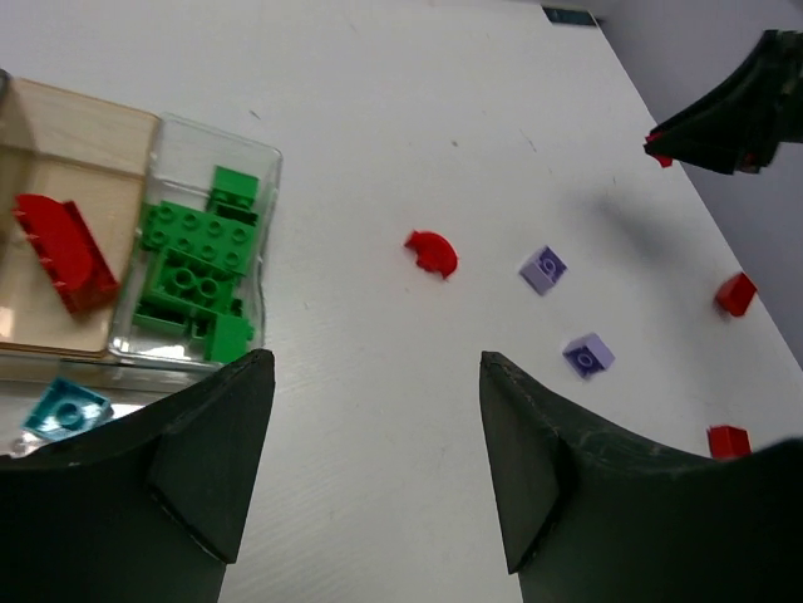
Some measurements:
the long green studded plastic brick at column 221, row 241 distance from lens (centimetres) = 31.9
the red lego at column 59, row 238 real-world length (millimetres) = 69
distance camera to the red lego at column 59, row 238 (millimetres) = 271
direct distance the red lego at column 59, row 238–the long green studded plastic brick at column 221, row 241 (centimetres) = 8.8
